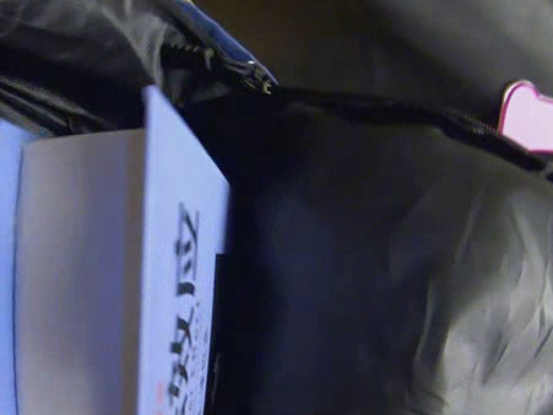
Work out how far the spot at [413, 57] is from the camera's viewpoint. 0.422 meters
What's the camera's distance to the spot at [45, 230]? 0.059 meters
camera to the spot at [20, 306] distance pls 0.057 meters
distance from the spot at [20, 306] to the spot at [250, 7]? 0.455 meters
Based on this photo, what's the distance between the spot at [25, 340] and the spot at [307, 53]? 0.492 meters
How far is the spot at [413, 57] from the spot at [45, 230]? 0.475 meters
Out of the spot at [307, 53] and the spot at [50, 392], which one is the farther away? the spot at [307, 53]
